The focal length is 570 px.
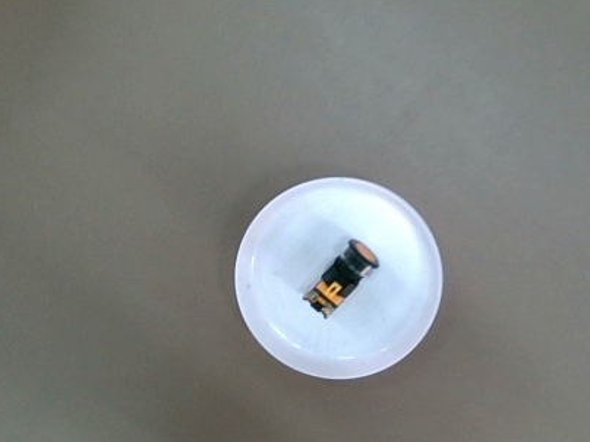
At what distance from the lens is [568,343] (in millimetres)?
499

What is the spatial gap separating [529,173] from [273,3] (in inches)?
10.36

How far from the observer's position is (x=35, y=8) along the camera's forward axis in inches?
20.67

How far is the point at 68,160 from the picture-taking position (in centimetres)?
53.9

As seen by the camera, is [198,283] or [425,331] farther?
[198,283]

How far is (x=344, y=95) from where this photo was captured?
49.9cm

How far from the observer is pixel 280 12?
1.633 ft

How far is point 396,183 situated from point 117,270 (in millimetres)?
272

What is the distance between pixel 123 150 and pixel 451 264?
1.031ft

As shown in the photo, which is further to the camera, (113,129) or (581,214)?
(113,129)

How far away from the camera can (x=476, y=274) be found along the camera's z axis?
50.3 centimetres

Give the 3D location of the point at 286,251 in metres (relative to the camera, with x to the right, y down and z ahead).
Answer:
(-0.008, 0.028, 0.518)

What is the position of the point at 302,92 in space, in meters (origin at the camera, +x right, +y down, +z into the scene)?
(0.007, -0.110, 0.504)

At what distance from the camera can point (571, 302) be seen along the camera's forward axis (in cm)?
49.5

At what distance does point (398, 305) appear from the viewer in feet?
1.68

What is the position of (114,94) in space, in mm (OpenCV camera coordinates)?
(-159, -111, 526)

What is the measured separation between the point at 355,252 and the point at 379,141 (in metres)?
0.10

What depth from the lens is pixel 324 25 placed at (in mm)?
494

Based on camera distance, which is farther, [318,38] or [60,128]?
[60,128]

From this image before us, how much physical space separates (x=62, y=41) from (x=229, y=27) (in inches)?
5.87

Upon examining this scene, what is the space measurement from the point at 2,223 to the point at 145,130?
0.550ft
